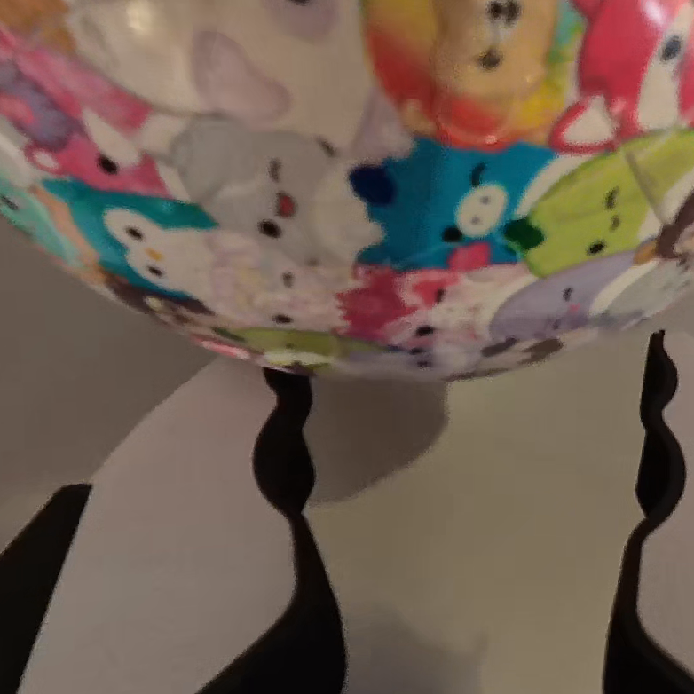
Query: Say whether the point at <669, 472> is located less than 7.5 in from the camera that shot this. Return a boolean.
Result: True
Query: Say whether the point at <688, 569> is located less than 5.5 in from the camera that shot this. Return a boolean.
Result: True
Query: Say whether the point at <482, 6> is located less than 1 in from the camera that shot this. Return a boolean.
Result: False
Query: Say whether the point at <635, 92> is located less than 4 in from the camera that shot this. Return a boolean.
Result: True
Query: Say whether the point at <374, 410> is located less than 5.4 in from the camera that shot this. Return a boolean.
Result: False
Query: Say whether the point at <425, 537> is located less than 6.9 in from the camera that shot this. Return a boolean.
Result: False
